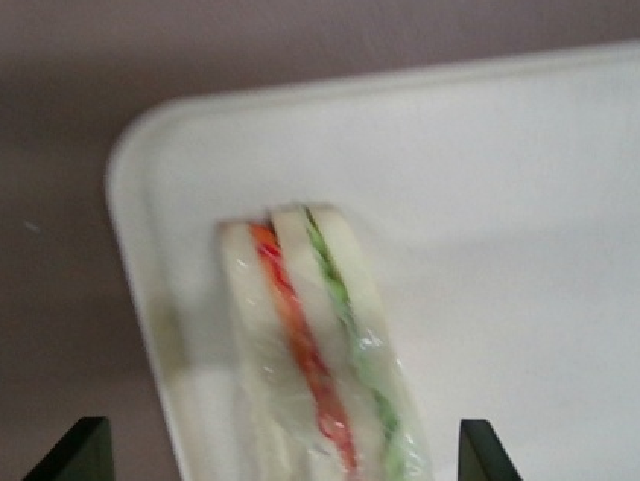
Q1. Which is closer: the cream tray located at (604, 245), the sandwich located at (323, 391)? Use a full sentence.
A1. Between the sandwich located at (323, 391) and the cream tray located at (604, 245), the nearer to the camera turns out to be the sandwich.

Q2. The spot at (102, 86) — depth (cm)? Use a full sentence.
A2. The spot at (102, 86) has a depth from the camera of 20.9 centimeters.

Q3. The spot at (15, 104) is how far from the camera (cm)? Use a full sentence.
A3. The range from the camera to the spot at (15, 104) is 20.8 centimeters.

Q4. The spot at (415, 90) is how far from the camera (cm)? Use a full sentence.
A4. The spot at (415, 90) appears at a camera distance of 22.2 centimeters.

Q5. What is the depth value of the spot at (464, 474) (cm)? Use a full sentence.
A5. The camera is separated from the spot at (464, 474) by 13.9 centimeters.

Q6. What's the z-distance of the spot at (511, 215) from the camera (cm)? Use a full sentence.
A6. The scene depth at the spot at (511, 215) is 24.4 centimeters.

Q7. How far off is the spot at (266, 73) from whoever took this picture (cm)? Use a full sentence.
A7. The distance from the camera to the spot at (266, 73) is 21.4 centimeters.

